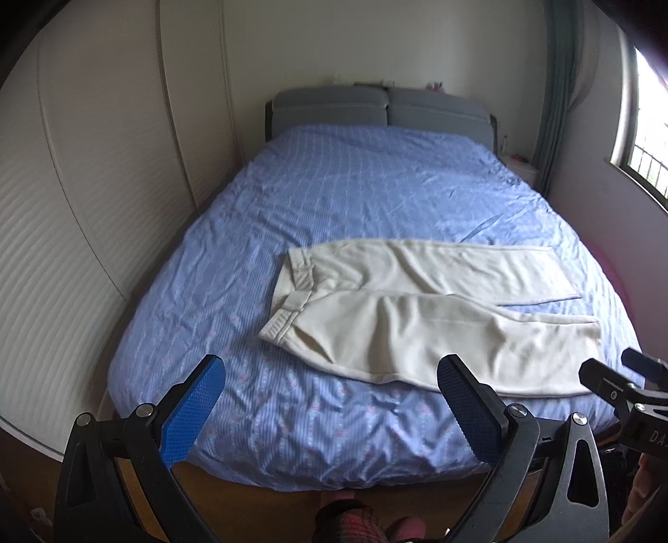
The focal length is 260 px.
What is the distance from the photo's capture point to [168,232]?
1394 millimetres

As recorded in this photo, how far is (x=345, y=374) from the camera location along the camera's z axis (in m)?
0.466

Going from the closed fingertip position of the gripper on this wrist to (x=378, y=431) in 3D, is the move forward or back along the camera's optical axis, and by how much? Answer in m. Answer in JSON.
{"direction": "forward", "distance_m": 0.268}

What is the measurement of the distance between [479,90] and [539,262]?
1.913 meters

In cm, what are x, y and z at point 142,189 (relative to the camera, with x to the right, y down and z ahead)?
(-105.6, -52.3, 108.6)

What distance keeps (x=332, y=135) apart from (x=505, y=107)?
5.631 feet

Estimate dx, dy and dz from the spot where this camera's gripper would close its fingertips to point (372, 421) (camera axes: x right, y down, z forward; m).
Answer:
(0.077, 0.217, 0.282)

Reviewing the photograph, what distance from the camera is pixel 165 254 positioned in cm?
138.1

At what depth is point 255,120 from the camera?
1938mm

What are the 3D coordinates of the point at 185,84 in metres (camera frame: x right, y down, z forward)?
(-0.989, -1.366, 1.148)

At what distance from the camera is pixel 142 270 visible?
46.14 inches

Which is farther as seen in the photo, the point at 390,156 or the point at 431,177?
the point at 390,156

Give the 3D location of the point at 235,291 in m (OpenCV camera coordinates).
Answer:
(-0.245, 0.023, 0.634)

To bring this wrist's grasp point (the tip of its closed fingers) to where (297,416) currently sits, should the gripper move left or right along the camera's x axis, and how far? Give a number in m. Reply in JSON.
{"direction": "left", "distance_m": 0.058}

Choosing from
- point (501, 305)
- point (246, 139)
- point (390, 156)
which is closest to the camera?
point (501, 305)

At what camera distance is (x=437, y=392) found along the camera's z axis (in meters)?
0.429

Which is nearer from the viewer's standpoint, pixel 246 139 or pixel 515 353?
pixel 515 353

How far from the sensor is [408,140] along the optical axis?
4.588ft

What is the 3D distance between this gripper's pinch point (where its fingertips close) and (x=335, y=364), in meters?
0.369

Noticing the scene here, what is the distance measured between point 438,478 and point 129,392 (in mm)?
749

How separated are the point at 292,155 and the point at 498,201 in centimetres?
111.9

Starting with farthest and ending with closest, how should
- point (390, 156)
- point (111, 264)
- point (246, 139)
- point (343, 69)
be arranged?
point (246, 139)
point (343, 69)
point (390, 156)
point (111, 264)

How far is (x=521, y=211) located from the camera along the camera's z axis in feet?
2.877

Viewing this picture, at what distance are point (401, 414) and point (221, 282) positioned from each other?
55.0cm

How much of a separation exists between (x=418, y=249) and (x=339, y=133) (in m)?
1.215

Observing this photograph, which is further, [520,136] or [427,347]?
[520,136]

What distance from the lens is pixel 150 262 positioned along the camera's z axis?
124.8cm
